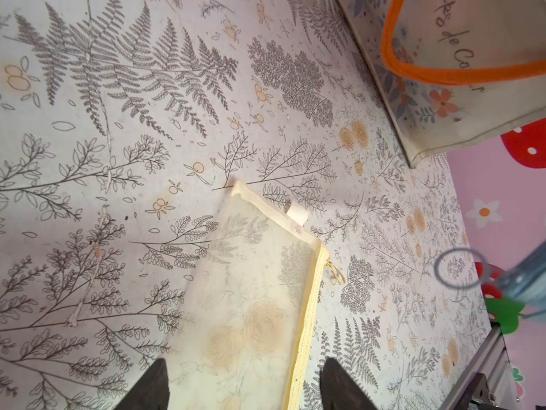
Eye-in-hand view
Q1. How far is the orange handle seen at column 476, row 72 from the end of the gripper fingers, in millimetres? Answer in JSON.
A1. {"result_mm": 358}

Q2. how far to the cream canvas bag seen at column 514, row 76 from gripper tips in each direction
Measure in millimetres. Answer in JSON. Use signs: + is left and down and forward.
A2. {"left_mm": -259, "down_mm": -104, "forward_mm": 214}

